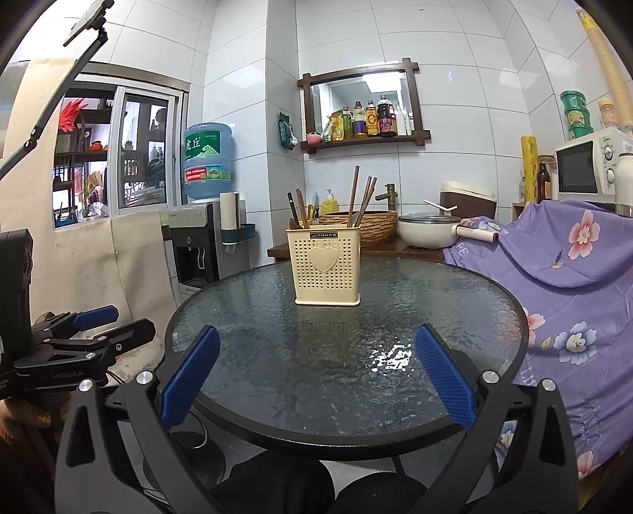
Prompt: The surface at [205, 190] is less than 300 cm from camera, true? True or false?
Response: True.

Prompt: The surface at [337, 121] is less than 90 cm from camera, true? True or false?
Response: False.

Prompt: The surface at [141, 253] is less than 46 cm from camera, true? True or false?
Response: False.

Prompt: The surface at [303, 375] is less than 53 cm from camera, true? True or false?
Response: True.

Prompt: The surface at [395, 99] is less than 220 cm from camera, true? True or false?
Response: True.

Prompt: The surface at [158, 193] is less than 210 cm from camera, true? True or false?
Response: True.

